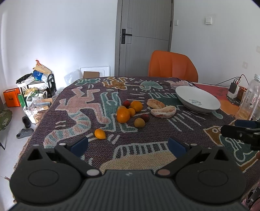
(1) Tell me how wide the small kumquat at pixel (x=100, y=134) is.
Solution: 2.6 cm
